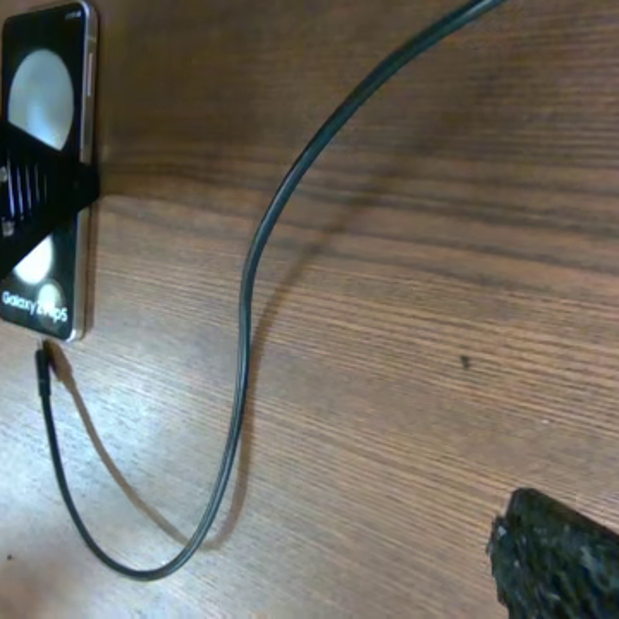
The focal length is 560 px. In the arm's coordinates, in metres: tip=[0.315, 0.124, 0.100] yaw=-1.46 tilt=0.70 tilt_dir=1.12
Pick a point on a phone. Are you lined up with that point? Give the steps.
Phone: at (49, 36)
Where the gripper would land if lowered straight down: (434, 394)
Offset right in the picture: about -0.190 m
Offset up in the picture: about 0.154 m
Picture right, in the arm's axes = (cos(yaw), sin(yaw)) = (cos(-1.46), sin(-1.46)) = (0.111, -0.994)
Picture up, in the arm's axes = (-sin(yaw), cos(yaw)) = (0.994, 0.111)
Move = offset right * picture right + offset up * picture up = -0.190 * (0.111, -0.994) + 0.154 * (0.994, 0.111) = (0.132, 0.206) m
Goal = tip + move = (0.315, 0.124) + (0.132, 0.206) = (0.447, 0.330) m
Distance to move = sqrt(0.132^2 + 0.206^2) = 0.245 m
Lined up (within 0.02 m)? 0.245 >= 0.02, so no
